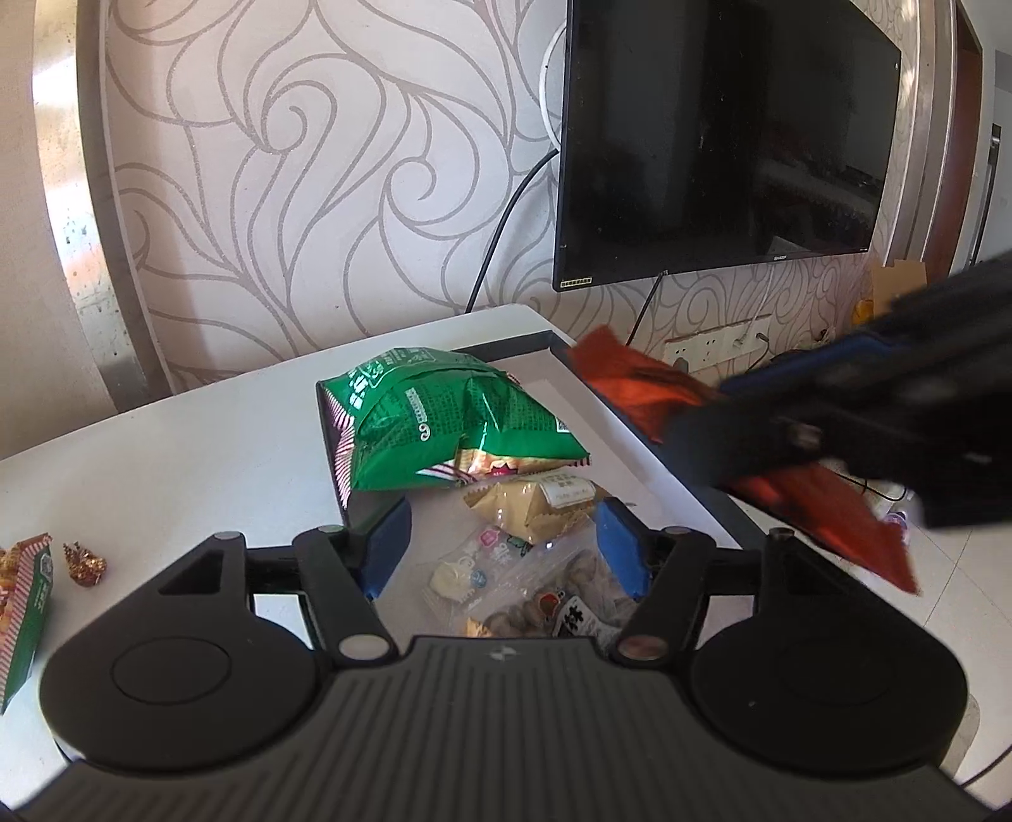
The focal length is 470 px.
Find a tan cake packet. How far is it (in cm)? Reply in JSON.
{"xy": [536, 509], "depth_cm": 21.3}
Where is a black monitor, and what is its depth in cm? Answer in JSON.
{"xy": [728, 132], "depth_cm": 49.3}
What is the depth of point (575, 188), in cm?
45.2
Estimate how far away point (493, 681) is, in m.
0.051
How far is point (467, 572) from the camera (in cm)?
21.7
